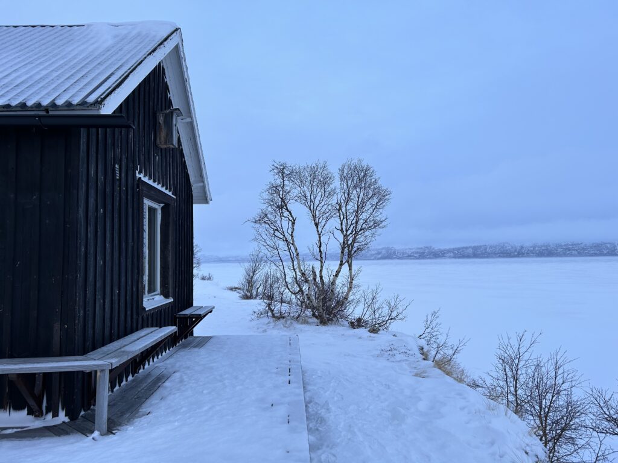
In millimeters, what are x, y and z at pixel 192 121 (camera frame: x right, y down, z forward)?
(-2026, -1921, 6609)

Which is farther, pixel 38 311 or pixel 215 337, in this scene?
pixel 215 337

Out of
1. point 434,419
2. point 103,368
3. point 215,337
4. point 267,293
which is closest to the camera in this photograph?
point 103,368

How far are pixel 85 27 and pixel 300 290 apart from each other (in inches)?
374

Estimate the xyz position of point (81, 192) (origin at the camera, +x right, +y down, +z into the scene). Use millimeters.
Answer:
(-2013, -350, 3357)

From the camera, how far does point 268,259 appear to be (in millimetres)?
15727

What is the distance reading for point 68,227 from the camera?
3312 millimetres

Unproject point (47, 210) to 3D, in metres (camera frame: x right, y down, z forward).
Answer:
(-2.27, -0.19, 3.30)

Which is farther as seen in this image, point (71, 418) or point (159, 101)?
point (159, 101)

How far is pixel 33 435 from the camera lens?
2.99 m

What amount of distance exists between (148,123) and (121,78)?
1628 mm

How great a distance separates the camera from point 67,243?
3.30 metres

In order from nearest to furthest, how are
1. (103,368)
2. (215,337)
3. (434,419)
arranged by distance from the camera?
(103,368)
(434,419)
(215,337)

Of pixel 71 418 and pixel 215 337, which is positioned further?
pixel 215 337

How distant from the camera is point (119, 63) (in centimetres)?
396

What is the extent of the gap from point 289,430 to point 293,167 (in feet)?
36.6

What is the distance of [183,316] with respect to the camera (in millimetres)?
6438

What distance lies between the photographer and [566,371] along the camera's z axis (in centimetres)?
1012

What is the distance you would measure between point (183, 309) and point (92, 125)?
4.51 metres

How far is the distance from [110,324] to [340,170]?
1103 cm

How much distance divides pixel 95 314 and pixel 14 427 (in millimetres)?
1040

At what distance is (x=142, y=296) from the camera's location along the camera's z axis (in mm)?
4777

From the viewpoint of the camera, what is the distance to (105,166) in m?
3.79
